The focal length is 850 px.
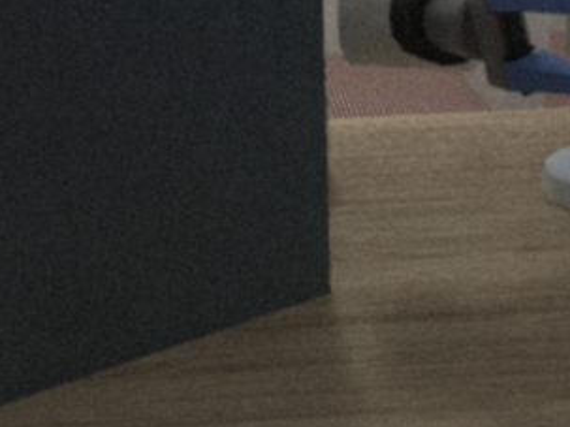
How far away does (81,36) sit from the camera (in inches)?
20.94

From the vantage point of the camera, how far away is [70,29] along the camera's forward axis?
1.728 feet

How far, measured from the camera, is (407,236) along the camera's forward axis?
2.643 ft

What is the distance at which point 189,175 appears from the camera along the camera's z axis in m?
0.60

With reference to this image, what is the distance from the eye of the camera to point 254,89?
60.9cm

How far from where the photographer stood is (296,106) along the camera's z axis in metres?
0.63
